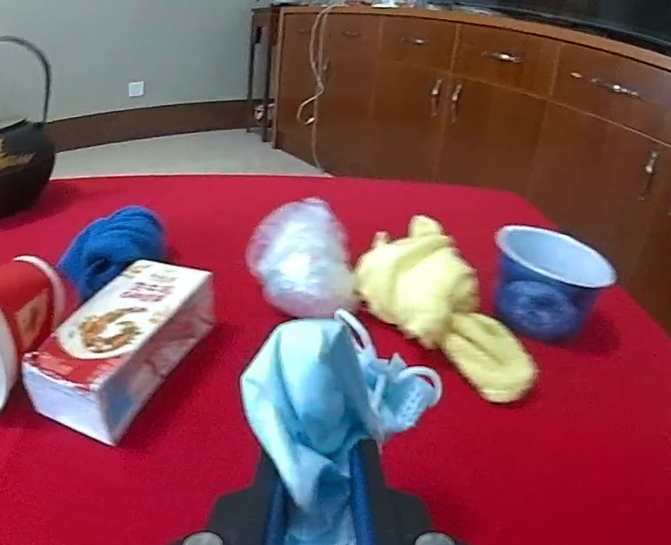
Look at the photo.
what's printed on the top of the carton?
a picture of food with red lettering
how far away is the yellow cloth located at (440, 298) from the camera in this shot
Use millimeters.
265 millimetres
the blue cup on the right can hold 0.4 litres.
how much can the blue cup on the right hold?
0.4 litres
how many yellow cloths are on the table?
just one
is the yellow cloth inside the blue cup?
no, it's lying on the table next to the cup.
How far off is the crumpled light-blue face mask located at (321, 401) from whoever took this picture? Use millimeters.
95 millimetres
